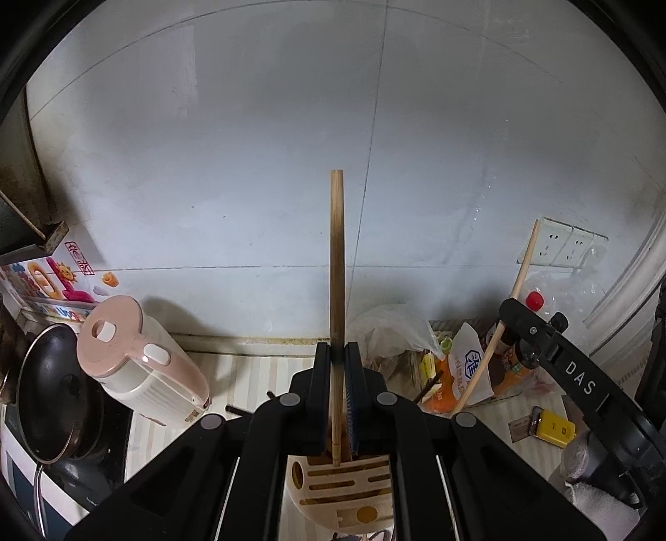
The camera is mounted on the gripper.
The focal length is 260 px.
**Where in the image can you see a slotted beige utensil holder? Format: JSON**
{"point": [345, 487]}

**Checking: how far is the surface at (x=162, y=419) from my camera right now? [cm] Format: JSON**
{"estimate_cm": 30.7}

